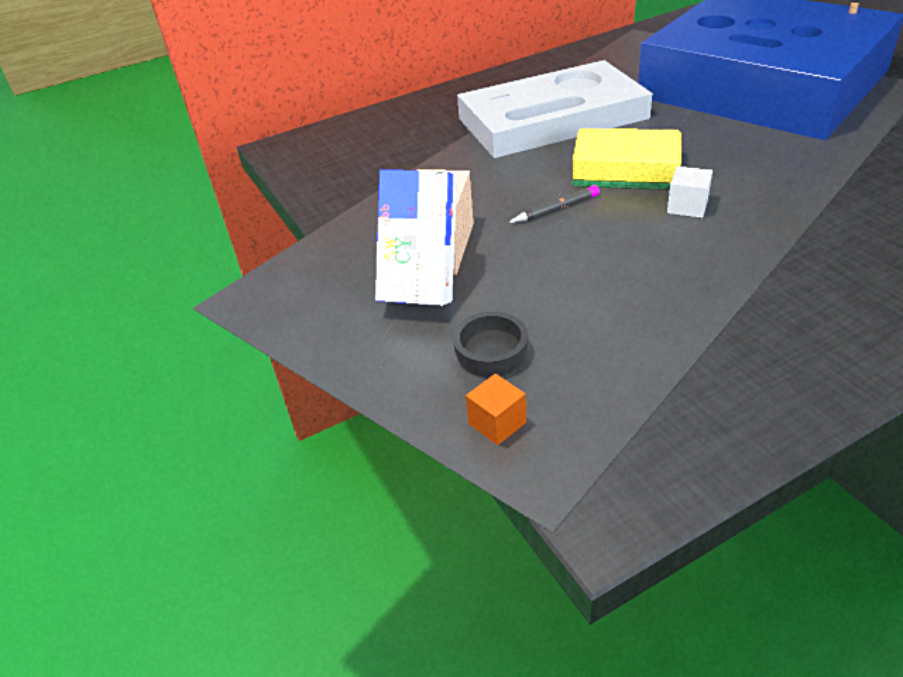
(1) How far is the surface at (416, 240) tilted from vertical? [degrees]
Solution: 34°.
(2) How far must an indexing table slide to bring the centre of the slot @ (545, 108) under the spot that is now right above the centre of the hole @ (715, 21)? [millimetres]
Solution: 220 millimeters.
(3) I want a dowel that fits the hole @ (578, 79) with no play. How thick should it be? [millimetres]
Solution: 50 millimeters.
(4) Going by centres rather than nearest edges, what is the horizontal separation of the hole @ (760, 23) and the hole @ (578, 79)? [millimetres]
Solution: 195 millimeters.
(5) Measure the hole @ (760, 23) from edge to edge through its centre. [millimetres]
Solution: 31 millimeters.
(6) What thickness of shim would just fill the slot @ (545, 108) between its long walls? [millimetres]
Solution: 25 millimeters.
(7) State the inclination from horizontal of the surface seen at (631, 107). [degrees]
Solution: 90°.
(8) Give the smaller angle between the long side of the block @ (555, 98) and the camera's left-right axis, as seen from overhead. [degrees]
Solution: 20°.
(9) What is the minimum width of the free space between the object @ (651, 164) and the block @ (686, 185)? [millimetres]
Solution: 10 millimeters.
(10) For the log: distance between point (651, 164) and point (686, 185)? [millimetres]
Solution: 50 millimeters.
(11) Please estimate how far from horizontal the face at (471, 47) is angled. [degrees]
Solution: 90°.
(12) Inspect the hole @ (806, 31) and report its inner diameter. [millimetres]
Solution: 30 millimeters.
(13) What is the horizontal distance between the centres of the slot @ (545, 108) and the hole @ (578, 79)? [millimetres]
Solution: 73 millimeters.
